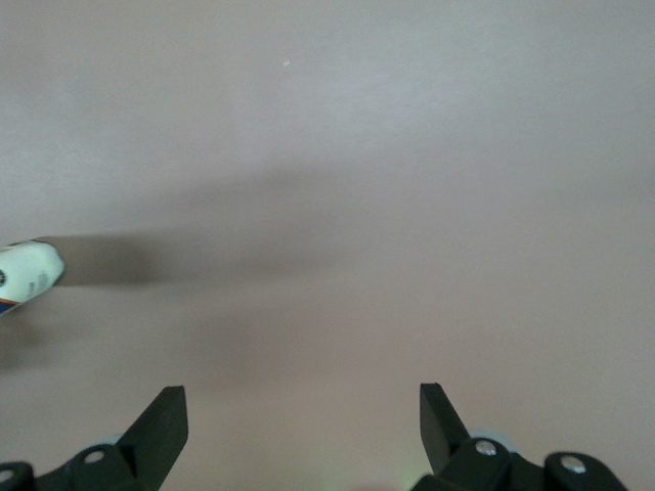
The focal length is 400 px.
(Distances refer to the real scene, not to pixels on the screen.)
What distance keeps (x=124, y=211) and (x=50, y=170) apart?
0.105 meters

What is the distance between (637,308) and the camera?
589 millimetres

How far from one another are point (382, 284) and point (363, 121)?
228 mm

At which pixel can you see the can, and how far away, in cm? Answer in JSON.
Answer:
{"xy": [26, 274], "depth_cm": 47.5}

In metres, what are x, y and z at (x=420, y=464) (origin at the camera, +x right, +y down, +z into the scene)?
(0.152, 0.369, 0.665)

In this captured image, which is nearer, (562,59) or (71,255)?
(562,59)

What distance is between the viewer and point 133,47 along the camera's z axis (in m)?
0.480

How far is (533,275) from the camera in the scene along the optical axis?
0.572 metres

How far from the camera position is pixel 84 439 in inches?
25.08

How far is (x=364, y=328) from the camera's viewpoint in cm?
59.1

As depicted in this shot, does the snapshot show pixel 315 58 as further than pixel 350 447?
No

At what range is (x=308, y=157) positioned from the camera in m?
0.520

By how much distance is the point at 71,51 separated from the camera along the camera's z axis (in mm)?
479

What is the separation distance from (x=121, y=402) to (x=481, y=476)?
2.193 ft

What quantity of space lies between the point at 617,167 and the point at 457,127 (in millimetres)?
228

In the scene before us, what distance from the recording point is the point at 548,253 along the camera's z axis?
1.847 ft

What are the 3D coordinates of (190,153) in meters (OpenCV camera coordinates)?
(-0.182, -0.122, 0.516)
